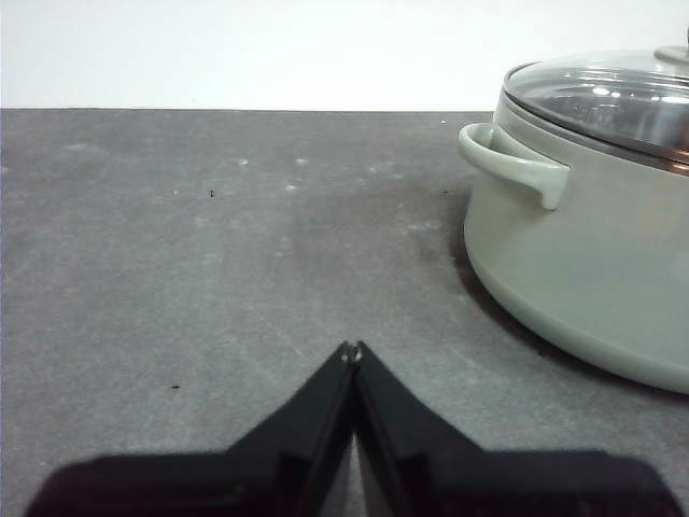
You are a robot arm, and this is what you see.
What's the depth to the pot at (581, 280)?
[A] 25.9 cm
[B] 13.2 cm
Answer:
A
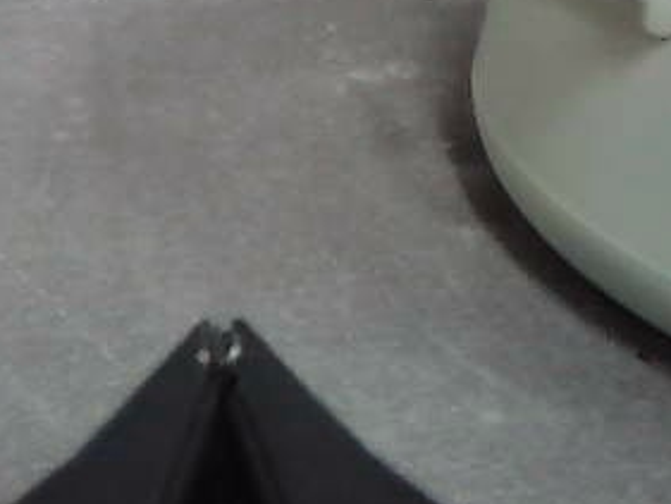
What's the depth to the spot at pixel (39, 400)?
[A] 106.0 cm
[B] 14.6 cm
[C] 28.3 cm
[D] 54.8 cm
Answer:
C
